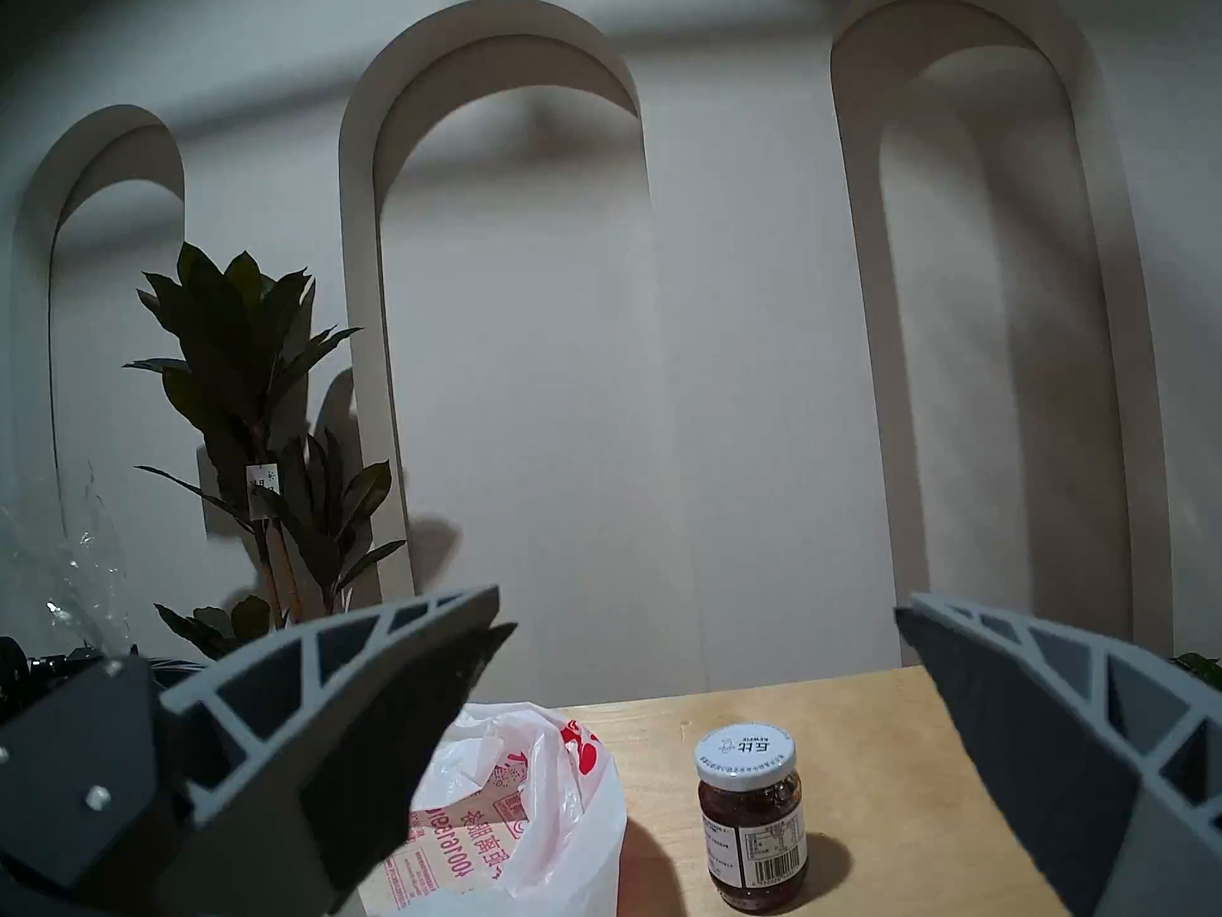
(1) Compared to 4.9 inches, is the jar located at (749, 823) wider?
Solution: no
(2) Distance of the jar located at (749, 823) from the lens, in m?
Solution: 0.307 metres
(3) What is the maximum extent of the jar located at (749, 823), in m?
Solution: 0.105 metres
